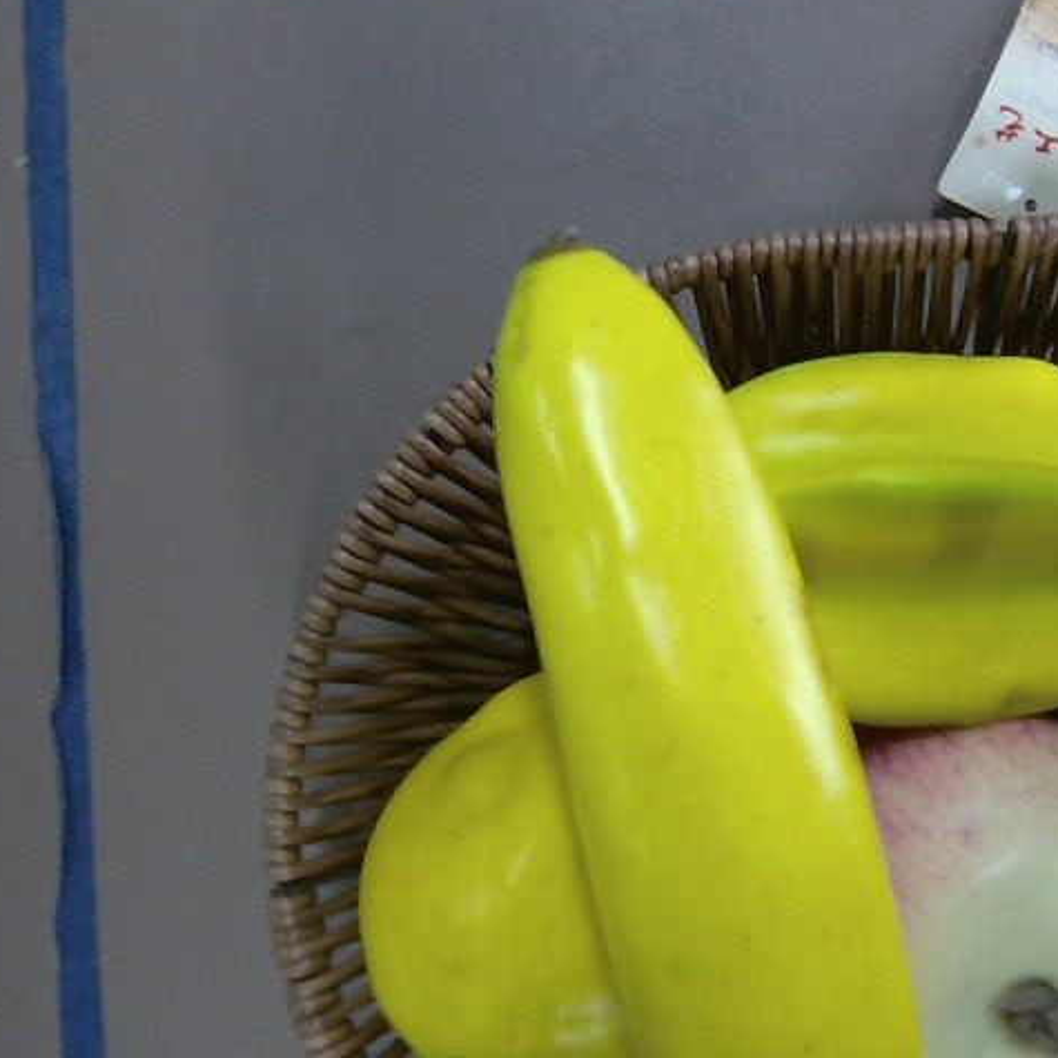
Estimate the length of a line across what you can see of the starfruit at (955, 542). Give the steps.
True size ≈ 6.8 cm
Edge pixels: (919, 357), (990, 719)
Size in pixels = sqrt((990 - 919)^2 + (719 - 357)^2) = 369 px
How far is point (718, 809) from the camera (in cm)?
13.2
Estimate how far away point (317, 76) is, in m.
0.242
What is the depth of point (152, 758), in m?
0.240
